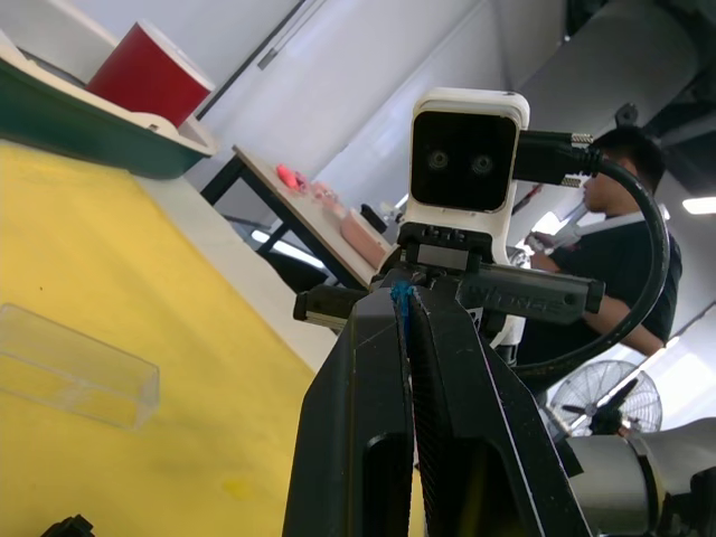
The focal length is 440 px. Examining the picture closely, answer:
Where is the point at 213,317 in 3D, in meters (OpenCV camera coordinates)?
(-0.144, 0.051, 0.441)

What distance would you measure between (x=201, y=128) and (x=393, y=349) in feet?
2.361

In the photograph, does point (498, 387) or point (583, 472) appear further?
point (583, 472)

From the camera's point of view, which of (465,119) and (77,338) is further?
(77,338)

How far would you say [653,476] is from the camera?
0.306m

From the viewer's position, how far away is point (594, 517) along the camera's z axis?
313mm

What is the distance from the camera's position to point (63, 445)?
21.9cm

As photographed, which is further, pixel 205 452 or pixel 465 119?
pixel 205 452

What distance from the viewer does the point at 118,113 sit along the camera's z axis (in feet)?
1.459

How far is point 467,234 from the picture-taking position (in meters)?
0.171

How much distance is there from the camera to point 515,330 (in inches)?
7.47

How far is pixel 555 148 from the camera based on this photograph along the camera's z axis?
170mm

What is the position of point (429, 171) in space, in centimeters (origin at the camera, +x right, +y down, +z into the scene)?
(3.0, -4.0, 18.5)

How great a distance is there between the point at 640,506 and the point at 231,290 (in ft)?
1.417

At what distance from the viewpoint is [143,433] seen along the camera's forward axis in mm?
257

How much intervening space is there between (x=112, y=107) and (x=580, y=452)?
0.519m

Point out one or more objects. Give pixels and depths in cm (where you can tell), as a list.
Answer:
- clear cover (73,370)
- small blue fuse (397,298): 9.0 cm

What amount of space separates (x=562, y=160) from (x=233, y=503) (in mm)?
260
